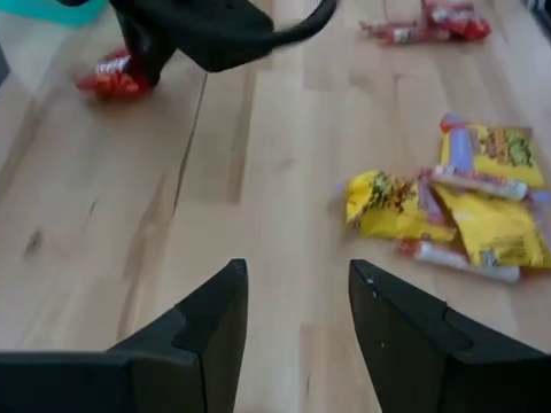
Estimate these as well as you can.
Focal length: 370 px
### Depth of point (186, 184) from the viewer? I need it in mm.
Depth: 268 millimeters.

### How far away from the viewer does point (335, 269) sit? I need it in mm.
I'd estimate 240 millimeters.

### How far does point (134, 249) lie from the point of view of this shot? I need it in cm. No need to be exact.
24 centimeters, roughly.

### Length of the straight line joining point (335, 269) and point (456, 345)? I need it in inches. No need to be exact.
That's roughly 7 inches.

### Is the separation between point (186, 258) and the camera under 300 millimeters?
yes

